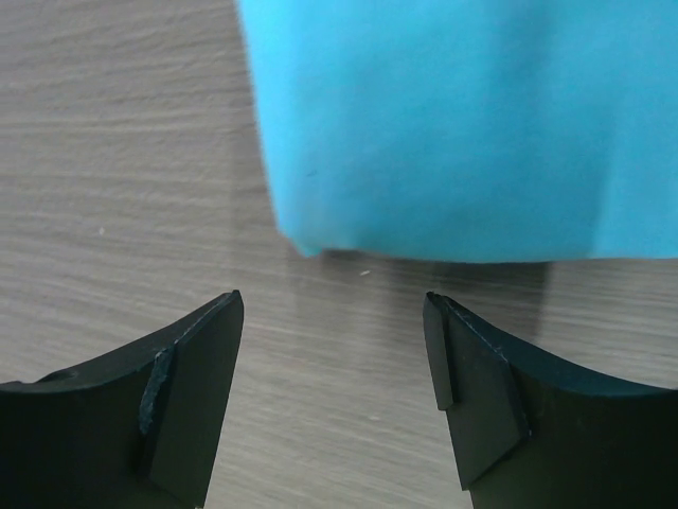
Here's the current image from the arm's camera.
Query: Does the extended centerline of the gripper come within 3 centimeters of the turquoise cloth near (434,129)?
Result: nope
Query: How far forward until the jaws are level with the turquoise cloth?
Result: 1.7 centimeters
